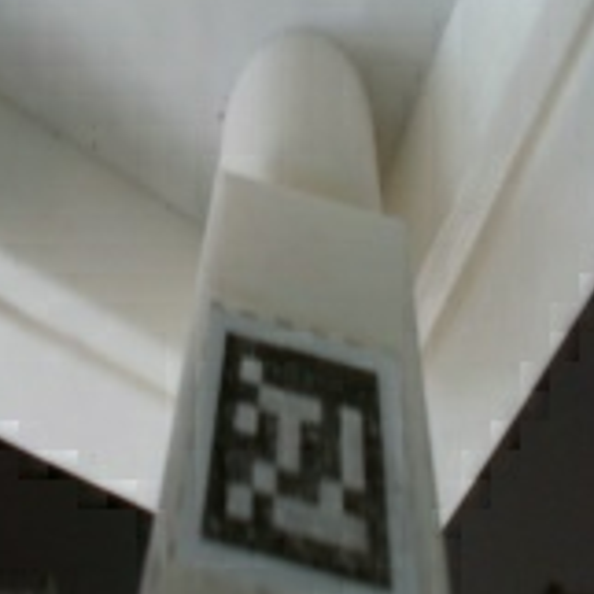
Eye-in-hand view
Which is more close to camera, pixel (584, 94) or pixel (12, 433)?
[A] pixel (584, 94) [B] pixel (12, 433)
[A]
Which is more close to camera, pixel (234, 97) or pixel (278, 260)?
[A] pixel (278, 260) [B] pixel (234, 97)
[A]
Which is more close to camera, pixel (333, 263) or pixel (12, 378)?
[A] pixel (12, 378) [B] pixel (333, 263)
[B]
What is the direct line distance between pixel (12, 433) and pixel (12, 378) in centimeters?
0.9 centimeters.
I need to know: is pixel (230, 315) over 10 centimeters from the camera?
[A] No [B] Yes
[A]
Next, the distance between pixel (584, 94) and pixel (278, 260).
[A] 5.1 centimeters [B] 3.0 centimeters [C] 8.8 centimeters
[A]
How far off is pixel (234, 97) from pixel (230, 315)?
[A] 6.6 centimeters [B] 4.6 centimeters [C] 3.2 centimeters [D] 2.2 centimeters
[B]
